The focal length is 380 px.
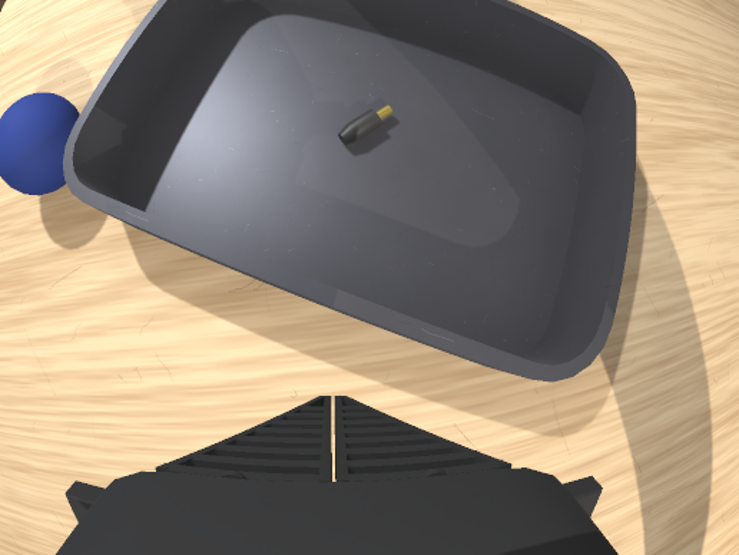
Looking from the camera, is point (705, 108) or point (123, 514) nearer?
point (123, 514)

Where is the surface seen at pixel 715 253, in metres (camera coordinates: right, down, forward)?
(0.275, -0.016, 0.215)

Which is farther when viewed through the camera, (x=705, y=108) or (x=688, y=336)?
(x=705, y=108)

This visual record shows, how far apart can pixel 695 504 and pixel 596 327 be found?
0.768ft

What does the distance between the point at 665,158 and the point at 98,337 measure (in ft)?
1.34

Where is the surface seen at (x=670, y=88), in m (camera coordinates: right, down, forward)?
(0.269, -0.159, 0.232)

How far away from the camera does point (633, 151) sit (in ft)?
0.52

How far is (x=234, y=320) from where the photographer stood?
191 mm

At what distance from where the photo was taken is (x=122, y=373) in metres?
0.18

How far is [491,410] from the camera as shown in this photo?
0.632ft

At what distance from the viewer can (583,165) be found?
0.682 feet

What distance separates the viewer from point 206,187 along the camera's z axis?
196mm

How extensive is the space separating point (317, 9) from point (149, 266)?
0.20m

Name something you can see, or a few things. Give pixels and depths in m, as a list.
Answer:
- ball (33, 142): 0.141 m
- bin (397, 208): 0.200 m
- plug (364, 125): 0.193 m

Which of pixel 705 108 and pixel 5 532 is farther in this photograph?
pixel 705 108

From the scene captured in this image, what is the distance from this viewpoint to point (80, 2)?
0.707ft

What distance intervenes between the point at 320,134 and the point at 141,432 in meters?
0.20

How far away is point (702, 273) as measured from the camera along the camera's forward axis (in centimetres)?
21.1
